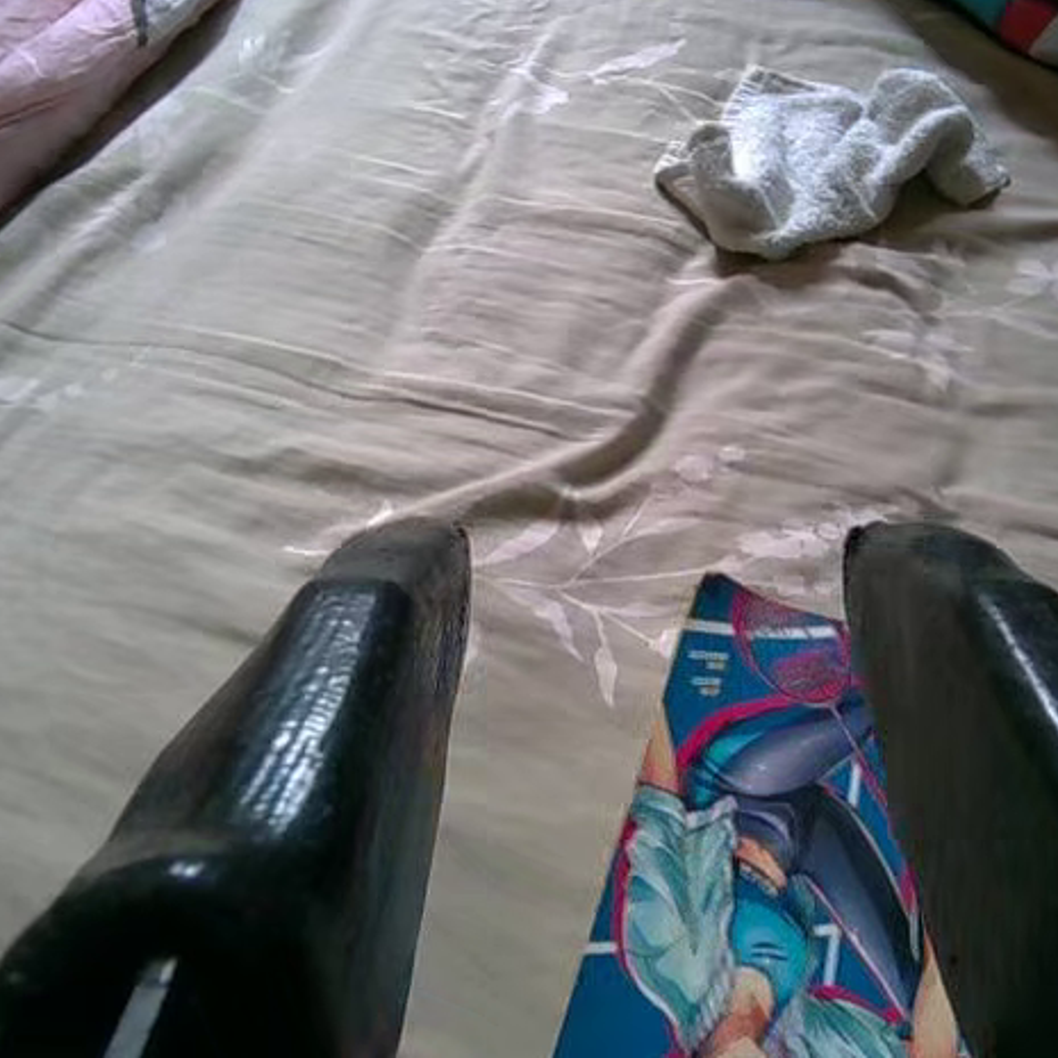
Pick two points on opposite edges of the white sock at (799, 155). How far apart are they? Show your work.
True size: about 18.1 cm
Opposite edges: (663, 195), (967, 107)
Apparent size = sqrt((967 - 663)^2 + (195 - 107)^2) = 316 px
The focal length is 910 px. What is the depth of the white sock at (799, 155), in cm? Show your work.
Distance = focal length * true size / apparent size = 910 * 18.1 / 316 = 52.1 cm
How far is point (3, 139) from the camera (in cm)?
50.7
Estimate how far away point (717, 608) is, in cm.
36.1
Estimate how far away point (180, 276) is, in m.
0.50
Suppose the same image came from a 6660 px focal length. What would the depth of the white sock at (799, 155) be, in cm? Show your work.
Distance = focal length * true size / apparent size = 6660 * 18.1 / 316 = 381.5 cm
